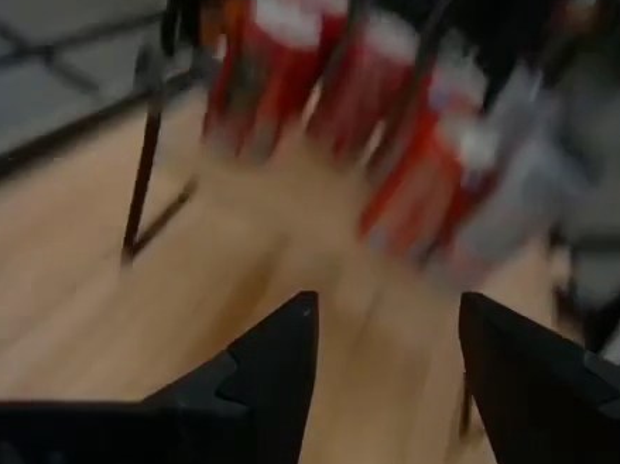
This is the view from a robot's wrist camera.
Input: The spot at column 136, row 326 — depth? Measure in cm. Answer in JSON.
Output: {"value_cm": 42.6}
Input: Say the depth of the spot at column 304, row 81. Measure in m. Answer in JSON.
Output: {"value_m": 0.344}
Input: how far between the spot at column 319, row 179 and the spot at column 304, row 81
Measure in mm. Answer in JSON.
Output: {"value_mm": 110}
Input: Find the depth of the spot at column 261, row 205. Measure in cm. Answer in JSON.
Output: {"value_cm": 38.0}
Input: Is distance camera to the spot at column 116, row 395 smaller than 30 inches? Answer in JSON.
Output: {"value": true}
